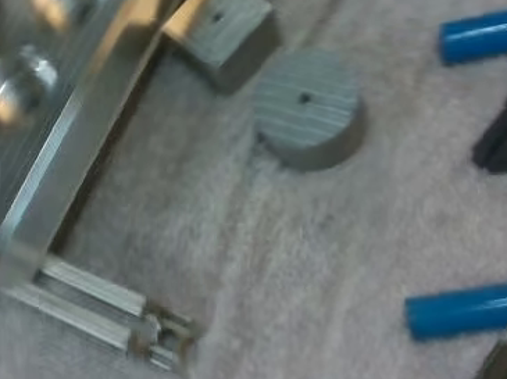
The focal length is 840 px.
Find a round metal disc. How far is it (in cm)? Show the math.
Pixel: (307, 100)
Opposite edges: (297, 51), (320, 168)
Span in pixels = sqrt((320 - 297)^2 + (168 - 51)^2) = 119 px
Real span: about 5.5 cm
Distance from the camera = focal length * real span / span in pixels = 840 * 5.5 / 119 = 38.8 cm
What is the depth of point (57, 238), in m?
0.423
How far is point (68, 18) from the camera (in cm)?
39.4
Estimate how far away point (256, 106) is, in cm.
38.5
